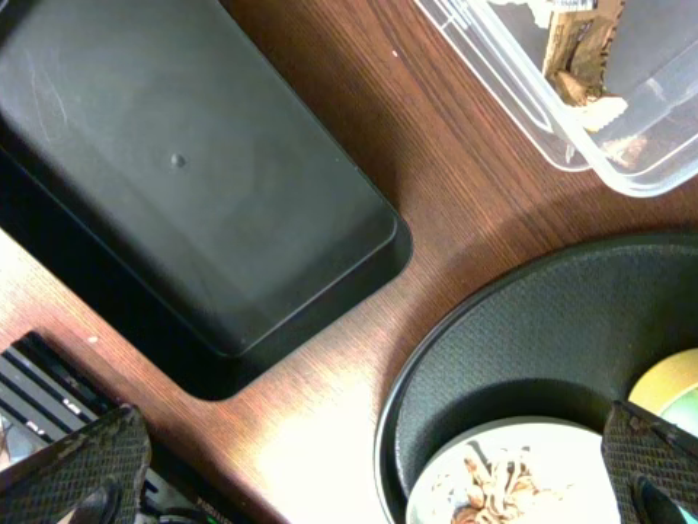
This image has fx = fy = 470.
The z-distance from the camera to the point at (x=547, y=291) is 307 millimetres.
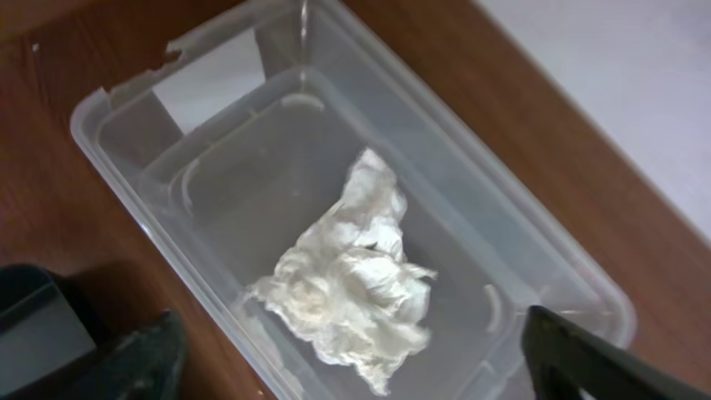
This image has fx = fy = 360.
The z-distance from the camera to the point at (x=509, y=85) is 385 millimetres.
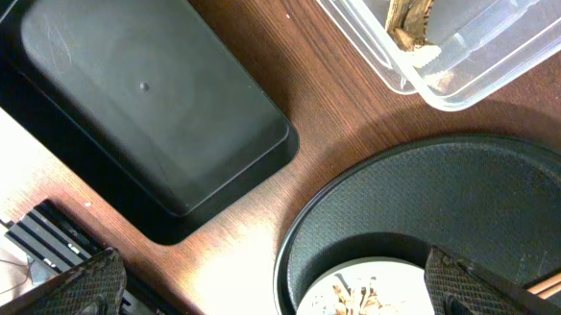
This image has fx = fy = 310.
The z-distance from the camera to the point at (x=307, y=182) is 329 millimetres.
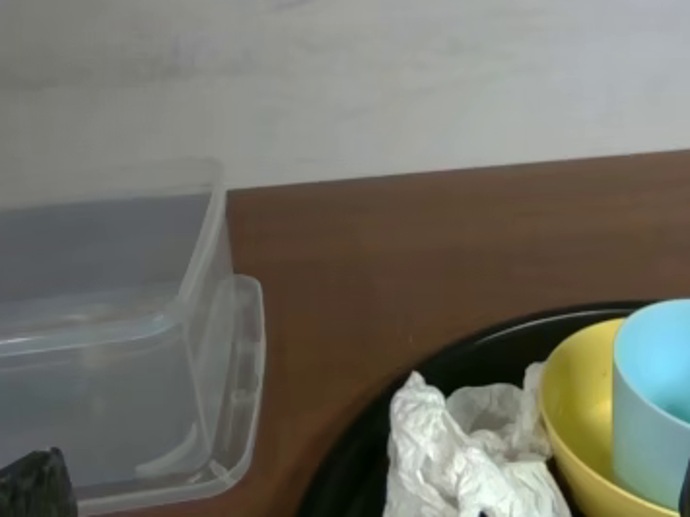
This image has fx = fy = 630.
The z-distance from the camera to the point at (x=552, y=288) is 432 millimetres.
